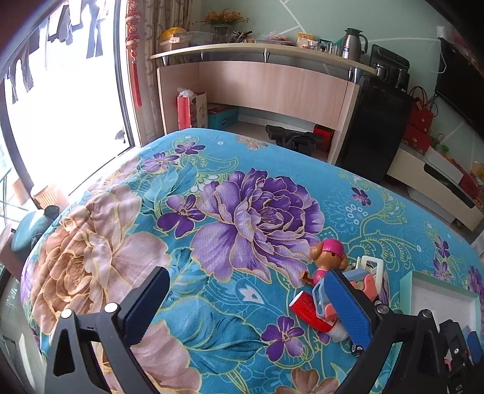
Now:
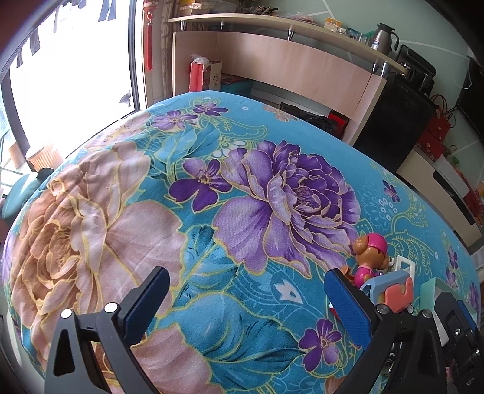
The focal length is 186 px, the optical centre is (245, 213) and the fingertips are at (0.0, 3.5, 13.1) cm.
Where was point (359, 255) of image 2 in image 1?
[316, 259]
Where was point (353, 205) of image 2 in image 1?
[317, 216]
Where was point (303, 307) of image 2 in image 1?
[264, 306]
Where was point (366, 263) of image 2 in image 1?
[323, 266]
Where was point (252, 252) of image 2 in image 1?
[220, 265]
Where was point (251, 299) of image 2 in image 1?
[219, 301]
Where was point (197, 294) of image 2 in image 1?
[178, 298]
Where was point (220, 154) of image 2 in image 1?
[196, 189]
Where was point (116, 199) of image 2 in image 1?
[117, 232]
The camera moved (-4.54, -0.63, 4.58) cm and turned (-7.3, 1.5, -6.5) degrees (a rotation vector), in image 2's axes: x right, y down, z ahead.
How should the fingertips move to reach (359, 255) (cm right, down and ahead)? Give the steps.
In image 1: (316, 259)
Lens distortion: too large to triangulate
Depth by eye: about 16.2 cm
Right of the camera: about 11.7 cm
Down from the camera: about 4.2 cm
Offset = (right, down, depth) - fingertips = (11.7, 4.2, 16.2) - (0.0, 3.5, 13.1) = (11.7, 0.7, 3.1) cm
Would closing now pinch that exact spot? no
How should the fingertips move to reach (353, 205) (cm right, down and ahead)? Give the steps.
In image 1: (317, 216)
Lens distortion: too large to triangulate
Depth by eye: about 22.4 cm
Right of the camera: about 14.8 cm
Down from the camera: about -1.2 cm
Offset = (right, down, depth) - fingertips = (14.8, -1.2, 22.4) - (0.0, 3.5, 13.1) = (14.8, -4.7, 9.3) cm
Would closing now pinch that exact spot? no
